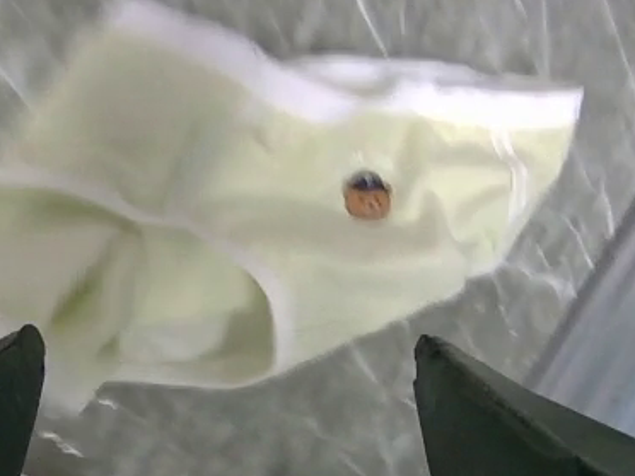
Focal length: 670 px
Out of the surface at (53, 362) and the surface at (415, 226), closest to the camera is the surface at (53, 362).
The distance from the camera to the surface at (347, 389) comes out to 32cm.
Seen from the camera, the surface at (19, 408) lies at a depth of 13cm.
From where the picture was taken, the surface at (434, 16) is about 32cm away.
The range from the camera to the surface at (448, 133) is 30cm.
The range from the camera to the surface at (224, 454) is 29cm.
